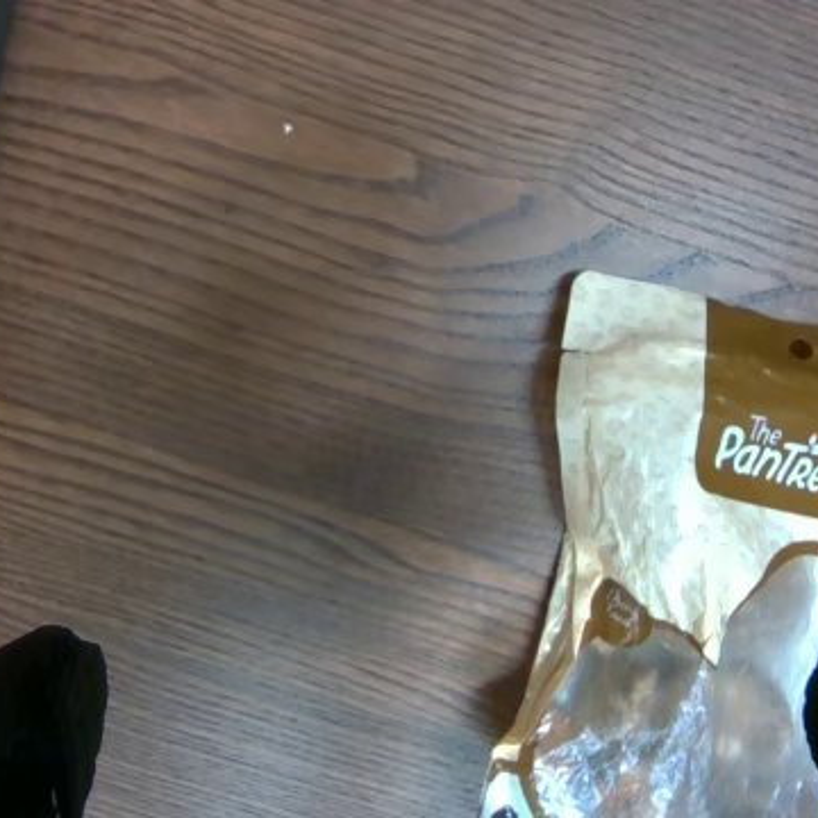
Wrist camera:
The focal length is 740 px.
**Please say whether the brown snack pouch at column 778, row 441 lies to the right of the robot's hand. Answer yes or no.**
Yes

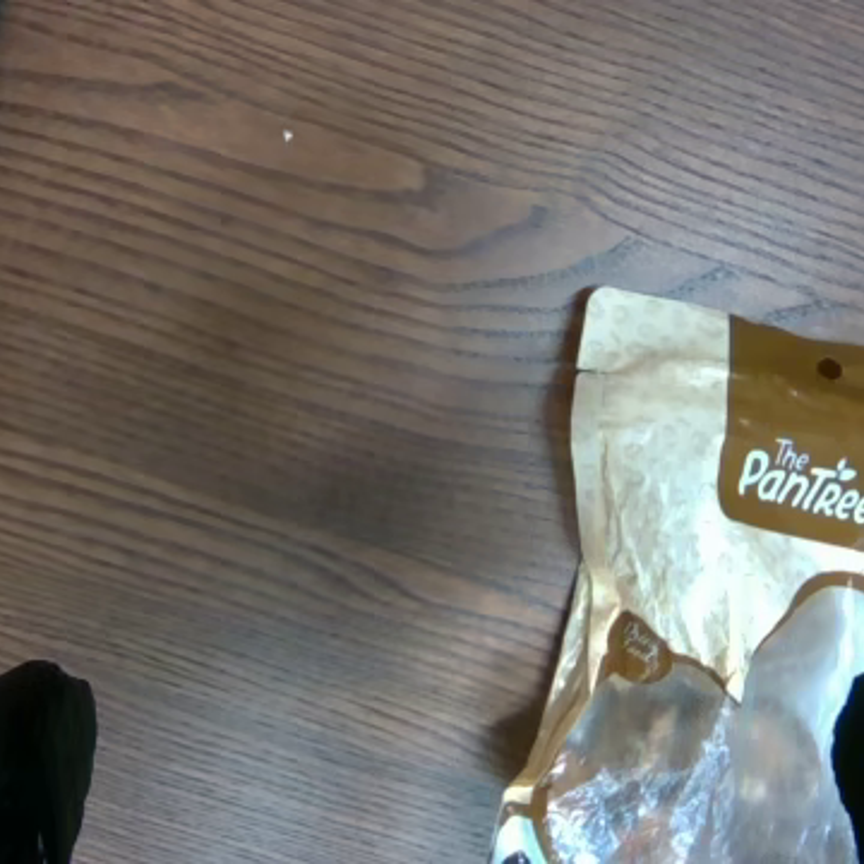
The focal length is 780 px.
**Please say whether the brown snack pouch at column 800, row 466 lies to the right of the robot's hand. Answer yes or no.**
Yes

